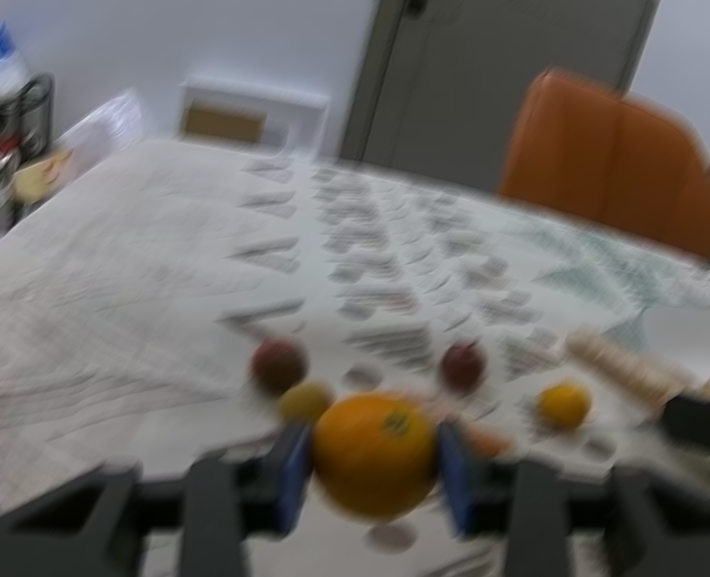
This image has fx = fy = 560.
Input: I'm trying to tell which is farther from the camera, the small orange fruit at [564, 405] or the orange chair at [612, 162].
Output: orange chair
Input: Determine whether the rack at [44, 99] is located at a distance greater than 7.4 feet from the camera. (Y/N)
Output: N.
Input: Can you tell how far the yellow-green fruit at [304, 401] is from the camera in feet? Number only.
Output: 0.7
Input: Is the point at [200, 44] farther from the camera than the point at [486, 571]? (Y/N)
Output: Y.
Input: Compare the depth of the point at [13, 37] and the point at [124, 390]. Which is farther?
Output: point at [13, 37]
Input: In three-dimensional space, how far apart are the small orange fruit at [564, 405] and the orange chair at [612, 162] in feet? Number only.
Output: 2.4
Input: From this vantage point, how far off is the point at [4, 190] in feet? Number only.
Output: 4.5
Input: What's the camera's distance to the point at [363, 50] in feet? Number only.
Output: 5.3
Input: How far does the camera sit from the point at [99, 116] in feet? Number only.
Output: 4.8
